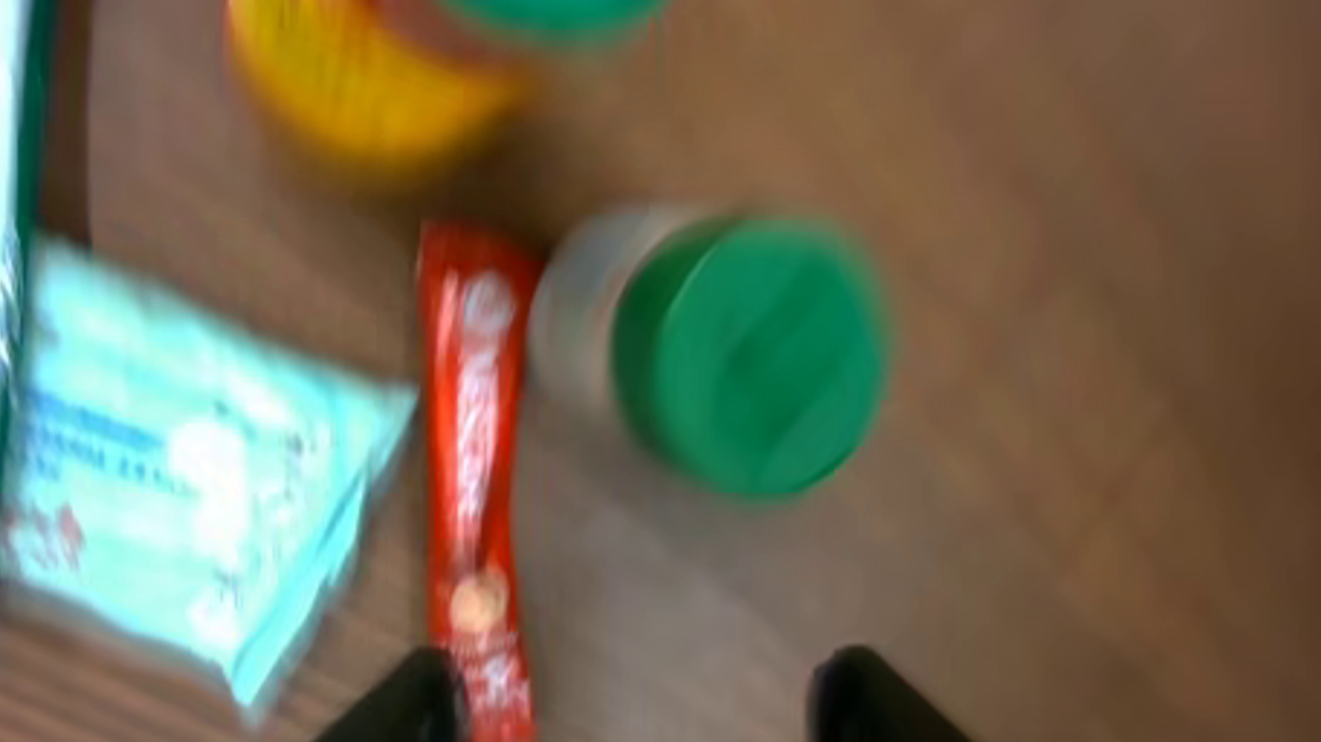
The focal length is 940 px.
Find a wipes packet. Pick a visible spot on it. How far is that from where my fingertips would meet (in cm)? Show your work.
Where the fingertips would meet: at (643, 699), depth ≈ 9.5 cm
Wipes packet: at (201, 453), depth ≈ 21.5 cm
Ahead = object depth - fingertip depth = 21.5 - 9.5 = 12.0 cm
Right of the fingertips ≈ -10.3 cm
Down from the fingertips ≈ -1.4 cm
Distance = sqrt(ahead^2 + right^2 + down^2) = sqrt(12.0^2 + (-10.3)^2 + (-1.4)^2) = 15.9 cm
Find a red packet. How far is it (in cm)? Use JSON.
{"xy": [479, 276], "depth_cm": 25.5}
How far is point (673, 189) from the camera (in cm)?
29.1
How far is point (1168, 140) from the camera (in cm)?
40.3
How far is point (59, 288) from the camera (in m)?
0.202
